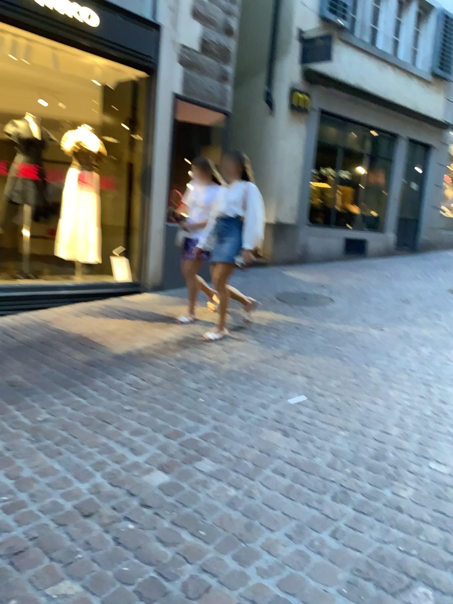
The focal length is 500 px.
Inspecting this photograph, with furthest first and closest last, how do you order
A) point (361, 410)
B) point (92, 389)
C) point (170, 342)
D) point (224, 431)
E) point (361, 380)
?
point (170, 342)
point (361, 380)
point (92, 389)
point (361, 410)
point (224, 431)

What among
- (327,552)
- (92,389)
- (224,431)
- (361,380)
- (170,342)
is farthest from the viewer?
(170,342)

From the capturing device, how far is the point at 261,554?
1710 millimetres

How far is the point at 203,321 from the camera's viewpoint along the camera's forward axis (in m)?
4.66

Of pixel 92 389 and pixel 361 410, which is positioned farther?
pixel 92 389

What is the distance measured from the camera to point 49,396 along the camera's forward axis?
2.98 metres

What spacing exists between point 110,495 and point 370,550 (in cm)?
101

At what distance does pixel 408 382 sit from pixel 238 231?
182 cm

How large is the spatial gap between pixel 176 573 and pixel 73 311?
354 cm

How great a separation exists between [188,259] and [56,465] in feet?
9.29

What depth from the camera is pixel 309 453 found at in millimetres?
2385

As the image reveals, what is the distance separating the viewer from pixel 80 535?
1787 millimetres

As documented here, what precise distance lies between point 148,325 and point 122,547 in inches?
111

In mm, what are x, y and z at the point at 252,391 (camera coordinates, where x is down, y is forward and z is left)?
(594, 3098, -166)

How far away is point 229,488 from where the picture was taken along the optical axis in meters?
2.09

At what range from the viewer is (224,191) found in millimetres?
4301

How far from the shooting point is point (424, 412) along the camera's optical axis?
2.83 meters

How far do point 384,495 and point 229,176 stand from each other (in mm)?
2999

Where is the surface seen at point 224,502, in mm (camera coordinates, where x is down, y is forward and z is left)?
(821, 1992, 6)

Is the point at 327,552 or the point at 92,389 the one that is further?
the point at 92,389

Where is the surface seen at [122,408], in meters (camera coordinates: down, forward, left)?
(0.64, 2.84, 0.58)

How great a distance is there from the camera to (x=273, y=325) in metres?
4.57

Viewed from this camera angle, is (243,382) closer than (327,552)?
No
